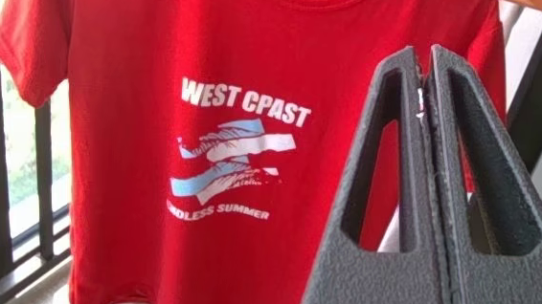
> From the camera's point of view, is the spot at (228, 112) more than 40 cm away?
Yep
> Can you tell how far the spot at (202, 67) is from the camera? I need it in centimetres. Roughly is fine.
It's roughly 66 cm from the lens.
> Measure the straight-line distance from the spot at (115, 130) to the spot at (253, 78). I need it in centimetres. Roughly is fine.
It's about 17 cm.
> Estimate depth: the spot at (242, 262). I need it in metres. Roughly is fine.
I'd say 0.82 m.
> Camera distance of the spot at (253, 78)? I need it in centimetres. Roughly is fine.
Somewhere near 67 cm.
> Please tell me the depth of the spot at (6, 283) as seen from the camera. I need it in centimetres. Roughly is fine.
It's 136 cm away.
